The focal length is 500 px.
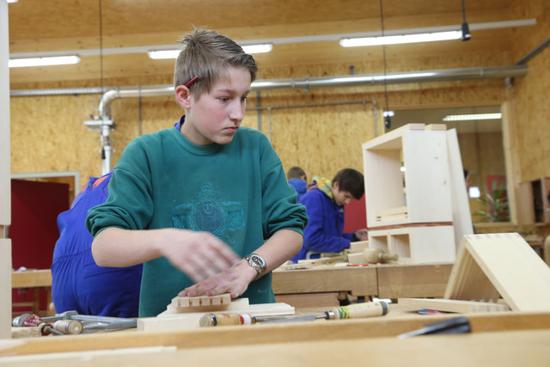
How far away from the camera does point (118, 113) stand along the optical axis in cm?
1025

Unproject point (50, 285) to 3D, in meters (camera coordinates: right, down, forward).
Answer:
(-2.08, 0.95, 4.66)

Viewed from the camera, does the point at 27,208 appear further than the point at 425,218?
Yes

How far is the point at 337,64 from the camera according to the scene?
10.2 meters

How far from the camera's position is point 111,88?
387 inches

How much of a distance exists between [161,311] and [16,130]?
33.2 ft

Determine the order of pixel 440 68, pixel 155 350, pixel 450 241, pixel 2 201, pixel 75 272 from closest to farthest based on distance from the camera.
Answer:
1. pixel 155 350
2. pixel 2 201
3. pixel 75 272
4. pixel 450 241
5. pixel 440 68

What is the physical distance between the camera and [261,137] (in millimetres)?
1780

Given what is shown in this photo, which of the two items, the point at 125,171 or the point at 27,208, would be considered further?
the point at 27,208

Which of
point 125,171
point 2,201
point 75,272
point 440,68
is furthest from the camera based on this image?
point 440,68

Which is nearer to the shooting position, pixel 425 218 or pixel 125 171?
pixel 125 171

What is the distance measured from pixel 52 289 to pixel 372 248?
1.82 m

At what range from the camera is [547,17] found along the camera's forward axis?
814 centimetres

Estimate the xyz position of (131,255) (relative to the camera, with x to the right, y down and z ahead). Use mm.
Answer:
(-359, 180, 1258)

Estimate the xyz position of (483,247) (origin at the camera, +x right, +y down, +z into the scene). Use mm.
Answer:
(572, 177, 1383)

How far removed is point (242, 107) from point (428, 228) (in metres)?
1.77

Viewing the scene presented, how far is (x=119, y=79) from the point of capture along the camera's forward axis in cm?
1045

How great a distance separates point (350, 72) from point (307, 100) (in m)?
1.05

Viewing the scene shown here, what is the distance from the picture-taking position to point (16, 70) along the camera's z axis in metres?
9.98

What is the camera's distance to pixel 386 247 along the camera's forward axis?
139 inches

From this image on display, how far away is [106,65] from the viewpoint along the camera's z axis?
10.1m

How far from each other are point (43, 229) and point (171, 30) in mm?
4298

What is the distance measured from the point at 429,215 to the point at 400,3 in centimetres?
684
